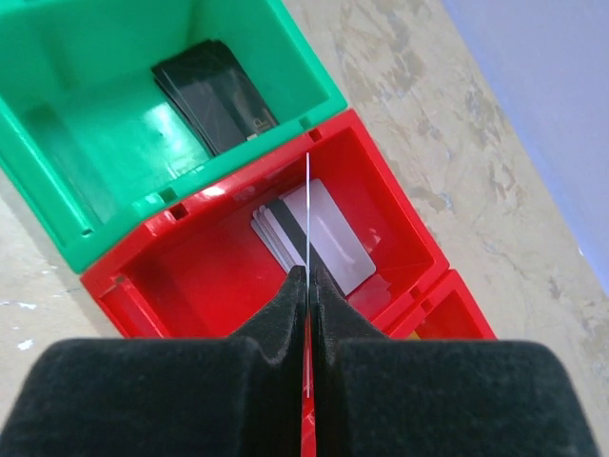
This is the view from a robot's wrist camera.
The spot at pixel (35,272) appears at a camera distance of 9 inches.
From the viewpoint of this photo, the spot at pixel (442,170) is 14 inches away.
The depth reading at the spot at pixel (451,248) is 14 inches.
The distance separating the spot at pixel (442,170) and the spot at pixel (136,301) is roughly 11 inches.
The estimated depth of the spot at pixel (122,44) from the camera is 9 inches.
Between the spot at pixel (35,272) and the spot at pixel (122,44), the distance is 6 inches.
